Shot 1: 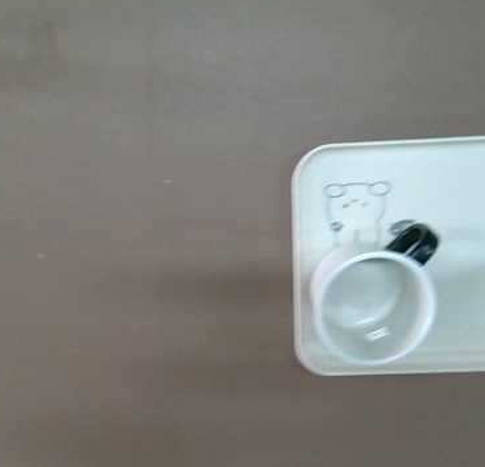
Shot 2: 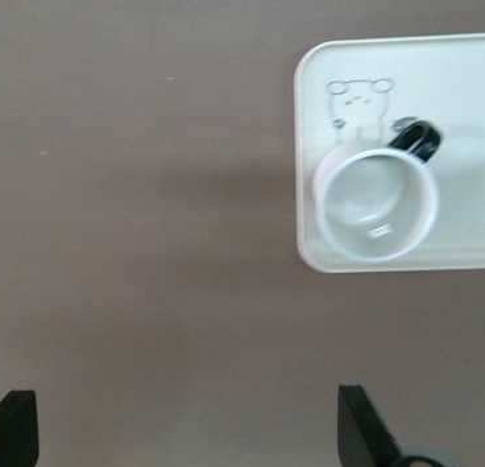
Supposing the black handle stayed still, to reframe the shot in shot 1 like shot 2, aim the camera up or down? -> down
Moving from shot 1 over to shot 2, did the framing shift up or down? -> down
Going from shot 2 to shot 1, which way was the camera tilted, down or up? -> up
